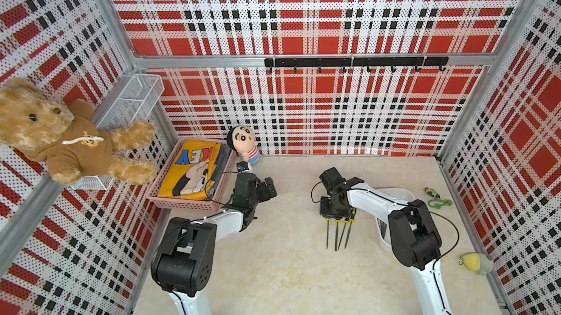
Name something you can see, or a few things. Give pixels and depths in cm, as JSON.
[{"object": "pink perforated basket", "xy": [192, 204], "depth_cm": 102.1}, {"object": "cartoon boy plush doll", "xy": [241, 137], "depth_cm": 110.6}, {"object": "yellow printed folded cloth", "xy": [190, 174], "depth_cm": 108.7}, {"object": "yellow plush ball", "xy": [472, 260], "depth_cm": 87.7}]
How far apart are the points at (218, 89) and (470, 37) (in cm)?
86.7
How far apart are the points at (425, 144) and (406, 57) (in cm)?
45.1
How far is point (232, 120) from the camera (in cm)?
114.9
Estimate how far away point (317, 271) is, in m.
0.913
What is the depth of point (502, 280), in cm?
92.7
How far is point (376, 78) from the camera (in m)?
0.999
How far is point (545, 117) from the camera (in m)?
0.759
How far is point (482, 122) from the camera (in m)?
1.024
